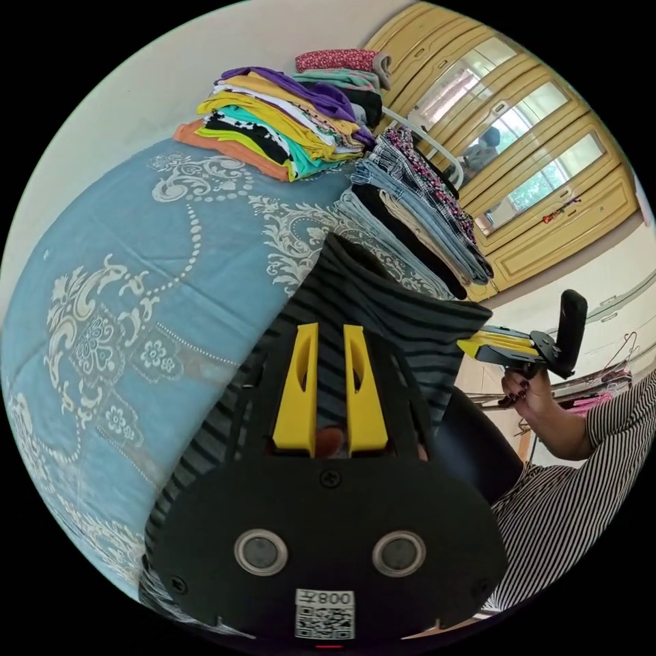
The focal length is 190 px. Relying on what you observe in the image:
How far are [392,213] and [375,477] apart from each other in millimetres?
468

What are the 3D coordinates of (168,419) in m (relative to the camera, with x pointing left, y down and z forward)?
(0.211, 0.111, 0.182)

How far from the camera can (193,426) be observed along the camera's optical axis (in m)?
0.193

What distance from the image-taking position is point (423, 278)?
1.501 feet

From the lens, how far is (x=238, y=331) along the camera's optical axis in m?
0.254

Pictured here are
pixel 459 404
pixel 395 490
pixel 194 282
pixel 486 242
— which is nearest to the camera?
pixel 395 490

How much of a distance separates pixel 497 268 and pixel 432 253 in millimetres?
1285

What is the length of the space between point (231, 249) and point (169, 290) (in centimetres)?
12.1

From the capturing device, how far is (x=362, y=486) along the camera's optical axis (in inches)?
1.76

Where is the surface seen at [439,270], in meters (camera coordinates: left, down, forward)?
(-0.271, -0.157, 0.420)

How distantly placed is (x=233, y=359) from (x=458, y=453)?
1.430ft

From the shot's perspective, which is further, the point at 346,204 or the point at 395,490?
the point at 346,204

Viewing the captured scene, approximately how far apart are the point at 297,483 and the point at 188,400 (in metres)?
0.238

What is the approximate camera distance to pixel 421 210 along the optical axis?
32.3cm

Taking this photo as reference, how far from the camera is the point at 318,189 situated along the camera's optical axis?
1.345ft

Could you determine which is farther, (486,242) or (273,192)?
(486,242)

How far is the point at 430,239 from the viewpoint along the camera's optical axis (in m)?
0.376

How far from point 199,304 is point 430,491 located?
1.017 ft

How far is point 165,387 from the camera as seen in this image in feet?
0.629

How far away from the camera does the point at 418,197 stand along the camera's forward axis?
310 millimetres

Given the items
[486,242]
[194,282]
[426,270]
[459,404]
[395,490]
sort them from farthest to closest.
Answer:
[486,242]
[426,270]
[459,404]
[194,282]
[395,490]

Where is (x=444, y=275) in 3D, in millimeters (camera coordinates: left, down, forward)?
(-289, -147, 423)

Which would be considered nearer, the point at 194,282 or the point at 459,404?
the point at 194,282
